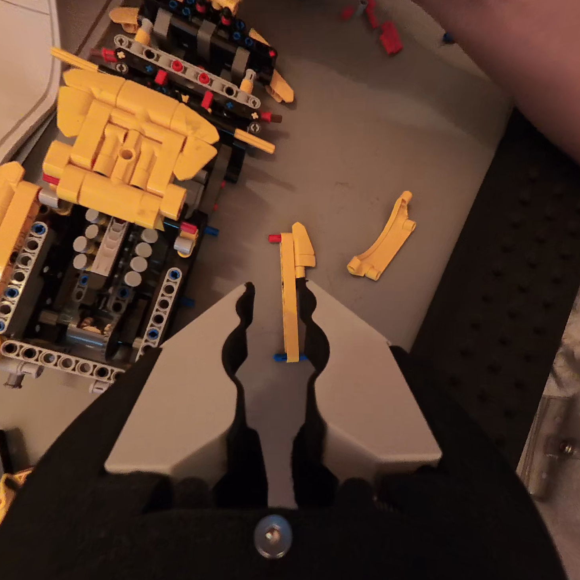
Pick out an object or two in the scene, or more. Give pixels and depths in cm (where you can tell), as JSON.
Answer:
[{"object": "half-built yellow car", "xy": [98, 213]}, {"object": "curved yellow panel", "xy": [383, 240], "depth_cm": 23.8}, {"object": "long yellow strip", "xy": [290, 299], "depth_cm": 21.1}, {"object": "counter", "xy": [374, 147], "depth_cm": 25.4}]

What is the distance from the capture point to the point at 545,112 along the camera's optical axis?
8.99 inches

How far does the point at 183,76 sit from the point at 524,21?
193mm

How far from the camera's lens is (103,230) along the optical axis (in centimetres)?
16.4

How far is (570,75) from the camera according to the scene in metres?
0.205

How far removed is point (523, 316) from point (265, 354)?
189 mm

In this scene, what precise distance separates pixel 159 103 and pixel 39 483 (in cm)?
15.5

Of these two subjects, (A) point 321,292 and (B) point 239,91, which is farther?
(B) point 239,91

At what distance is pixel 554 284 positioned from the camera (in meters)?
0.248

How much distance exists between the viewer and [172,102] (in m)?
0.154

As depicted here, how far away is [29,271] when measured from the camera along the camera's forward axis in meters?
0.147

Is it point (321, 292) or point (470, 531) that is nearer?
point (470, 531)

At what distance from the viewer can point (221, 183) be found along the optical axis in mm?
214

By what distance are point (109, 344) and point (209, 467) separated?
125mm

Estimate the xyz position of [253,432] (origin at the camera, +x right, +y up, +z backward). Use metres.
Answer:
(-0.024, -0.092, -0.198)

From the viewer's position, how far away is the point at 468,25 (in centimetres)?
20.2

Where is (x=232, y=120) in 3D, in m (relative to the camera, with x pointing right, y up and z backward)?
(-0.037, 0.105, -0.208)

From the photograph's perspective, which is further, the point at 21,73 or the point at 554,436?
the point at 554,436
